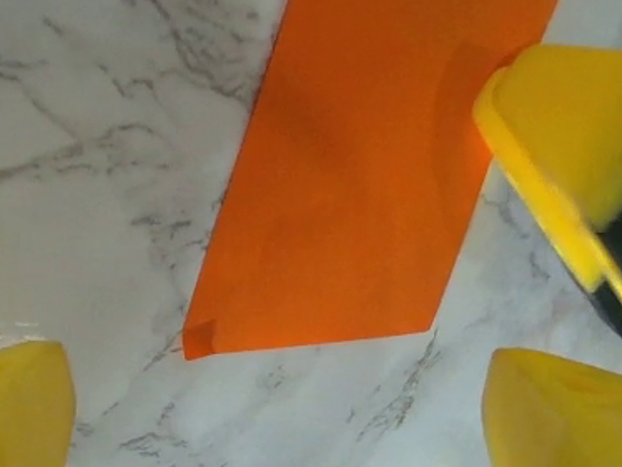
The paper located at x=424, y=63 sits on which side of the fingers, left or right? Right
Advance the TCP 0.1 metres along its approach direction: would it remain short of the paper located at x=424, y=63? No
How far vertically does the paper located at x=424, y=63 sit from the gripper's forward line, in the gripper's own frame? Up by 0.020 metres
